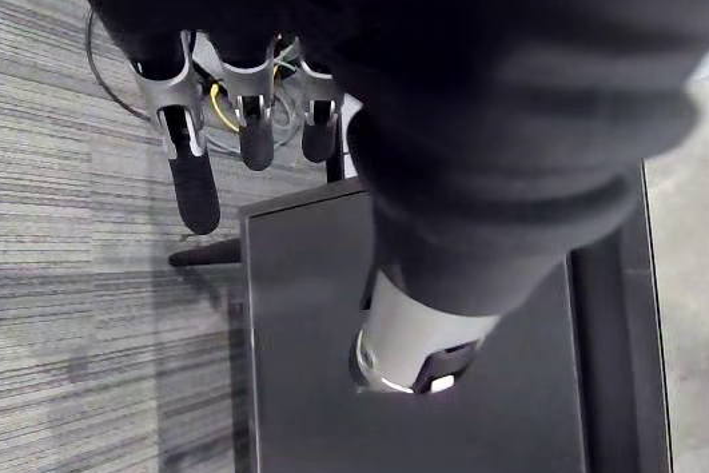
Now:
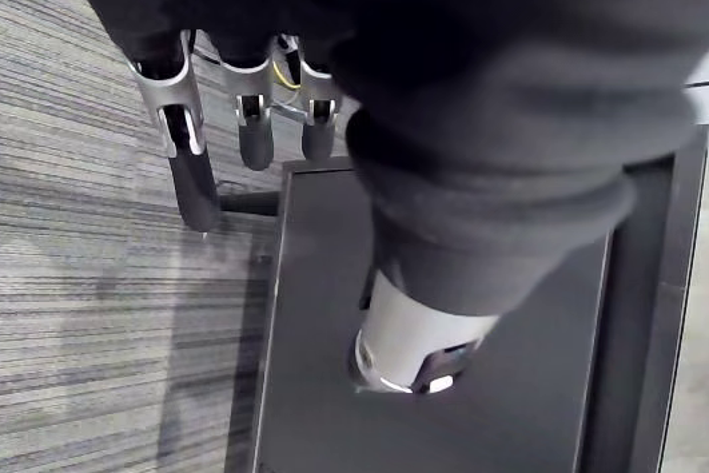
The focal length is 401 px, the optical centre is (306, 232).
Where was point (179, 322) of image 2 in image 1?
[163, 390]
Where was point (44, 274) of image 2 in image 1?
[8, 367]
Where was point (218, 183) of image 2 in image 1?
[183, 238]
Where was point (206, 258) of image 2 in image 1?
[181, 317]
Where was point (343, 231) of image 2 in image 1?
[308, 268]
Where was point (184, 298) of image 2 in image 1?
[165, 363]
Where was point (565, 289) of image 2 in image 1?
[532, 291]
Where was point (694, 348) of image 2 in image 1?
[675, 332]
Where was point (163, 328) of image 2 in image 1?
[146, 399]
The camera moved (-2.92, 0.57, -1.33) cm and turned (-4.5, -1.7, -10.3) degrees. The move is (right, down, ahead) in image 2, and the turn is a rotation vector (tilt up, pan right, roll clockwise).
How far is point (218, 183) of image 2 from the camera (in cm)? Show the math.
Same point in image 1: (183, 238)
Lens distortion: small
With the camera's turn undone = (183, 238) rotated by (4.5, 1.7, 10.3) degrees = (199, 186)
Disparity in x = 199 - 218 = -19 px
Pixels from centre = 199 - 306 = -107 px
Depth = (focal length × move right - pixels from centre × move ahead) / disparity = (401 × (-2.92) - (-107) × (-1.33)) / (-19) = (-1170.92 - 142.31) / (-19) = -1313.23 / (-19) = 69.1 cm
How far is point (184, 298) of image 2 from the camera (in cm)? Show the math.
Same point in image 1: (165, 363)
Lens distortion: small
With the camera's turn undone = (165, 363) rotated by (4.5, 1.7, 10.3) degrees = (163, 303)
Disparity in x = 163 - 184 = -21 px
Pixels from centre = 163 - 306 = -143 px
Depth = (focal length × move right - pixels from centre × move ahead) / disparity = (401 × (-2.92) - (-143) × (-1.33)) / (-21) = (-1170.92 - 190.19) / (-21) = -1361.11 / (-21) = 64.8 cm
